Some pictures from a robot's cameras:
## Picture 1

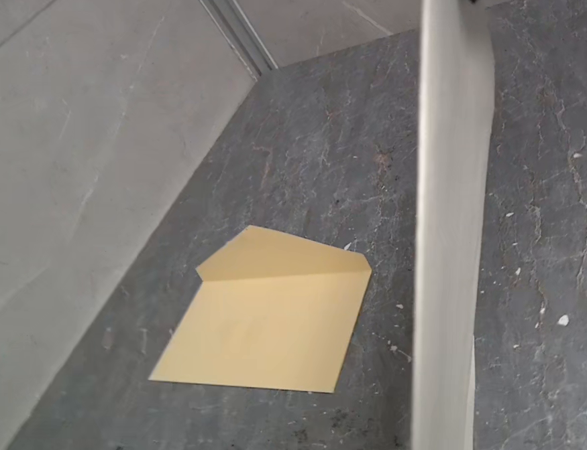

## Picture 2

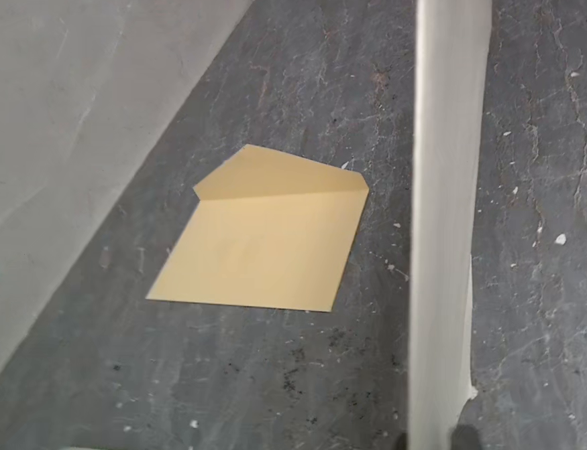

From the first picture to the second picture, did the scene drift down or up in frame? up
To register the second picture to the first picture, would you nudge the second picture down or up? down
